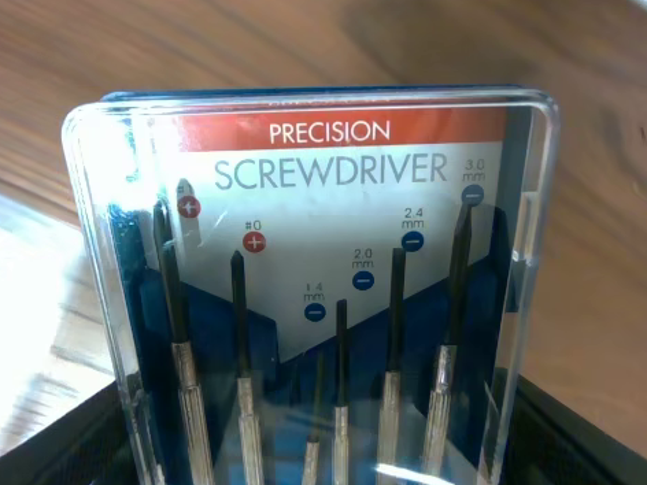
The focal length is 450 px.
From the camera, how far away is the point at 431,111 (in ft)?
0.208

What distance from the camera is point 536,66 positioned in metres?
0.263

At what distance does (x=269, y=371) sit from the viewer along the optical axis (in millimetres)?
74

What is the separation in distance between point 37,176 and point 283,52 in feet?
0.479

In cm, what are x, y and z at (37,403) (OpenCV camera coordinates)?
(-16.0, 9.0, 24.4)

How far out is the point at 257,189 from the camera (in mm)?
67

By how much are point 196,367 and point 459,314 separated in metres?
0.044

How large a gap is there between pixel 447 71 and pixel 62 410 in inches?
11.46

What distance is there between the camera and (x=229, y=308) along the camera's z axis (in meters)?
0.072

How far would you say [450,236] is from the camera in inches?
2.75

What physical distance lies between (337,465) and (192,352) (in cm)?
3.1

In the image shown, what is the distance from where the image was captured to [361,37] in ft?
0.808

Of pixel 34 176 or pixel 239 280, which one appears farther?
pixel 34 176

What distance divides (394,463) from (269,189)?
0.051m

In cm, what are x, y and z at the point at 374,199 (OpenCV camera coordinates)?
(0.8, -0.7, 6.8)

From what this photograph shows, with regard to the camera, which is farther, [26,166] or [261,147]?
[26,166]

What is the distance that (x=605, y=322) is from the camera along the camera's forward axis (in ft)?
0.955

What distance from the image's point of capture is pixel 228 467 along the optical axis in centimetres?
7.6

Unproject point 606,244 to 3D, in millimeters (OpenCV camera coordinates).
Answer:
(180, 1, 284)

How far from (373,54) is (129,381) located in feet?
0.740

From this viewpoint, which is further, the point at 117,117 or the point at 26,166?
the point at 26,166
